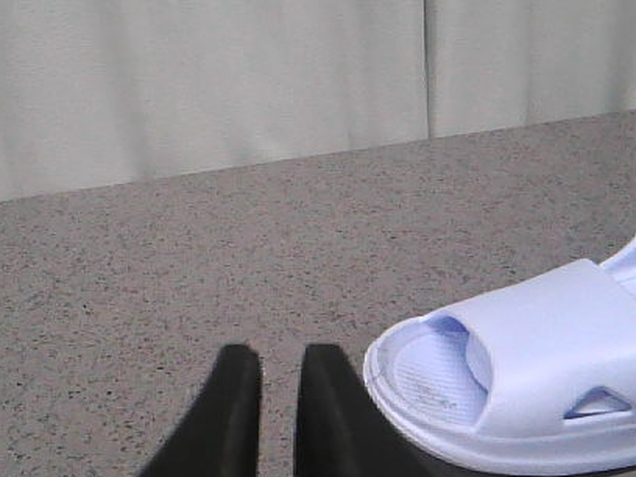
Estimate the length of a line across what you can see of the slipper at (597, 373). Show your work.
Actual size ≈ 8.9 cm
Endpoints: (565, 267), (624, 464)
Size in pixels = sqrt((624 - 565)^2 + (464 - 267)^2) = 206 px
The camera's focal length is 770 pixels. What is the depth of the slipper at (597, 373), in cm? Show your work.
Depth = focal length * actual size / size in pixels = 770 * 8.9 / 206 = 33.3 cm
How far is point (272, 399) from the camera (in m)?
0.384
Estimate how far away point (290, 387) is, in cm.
39.1
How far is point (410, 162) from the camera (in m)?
0.632
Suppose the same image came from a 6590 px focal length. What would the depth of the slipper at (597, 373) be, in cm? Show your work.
Depth = focal length * actual size / size in pixels = 6590 * 8.9 / 206 = 284.7 cm
